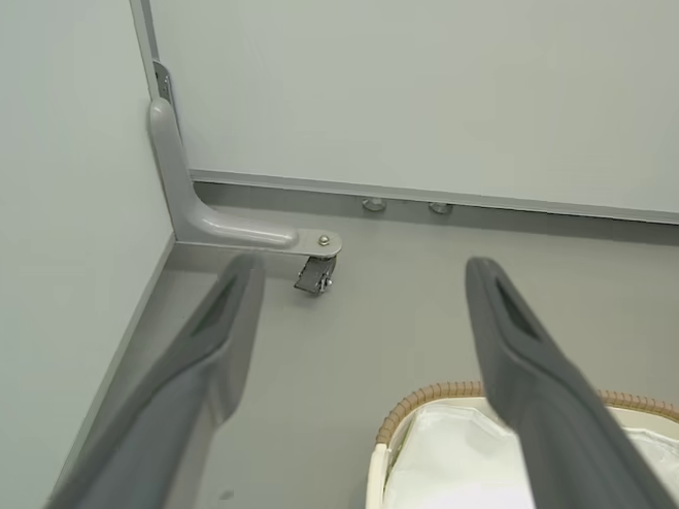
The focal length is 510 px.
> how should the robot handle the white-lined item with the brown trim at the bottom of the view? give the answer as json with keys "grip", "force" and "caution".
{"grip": "pinch the brown rim between the fingers", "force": "gentle", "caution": "lift slowly and try not to snag or tear the white lining"}
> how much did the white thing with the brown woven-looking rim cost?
i can't tell what it cost from a photo.
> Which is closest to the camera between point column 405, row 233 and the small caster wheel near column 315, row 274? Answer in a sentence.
The nearer one is the small caster wheel near column 315, row 274.
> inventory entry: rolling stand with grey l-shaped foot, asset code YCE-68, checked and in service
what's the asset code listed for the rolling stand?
the asset code listed is YCE-68.
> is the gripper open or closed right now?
it's open, with a wide gap between the two fingers.
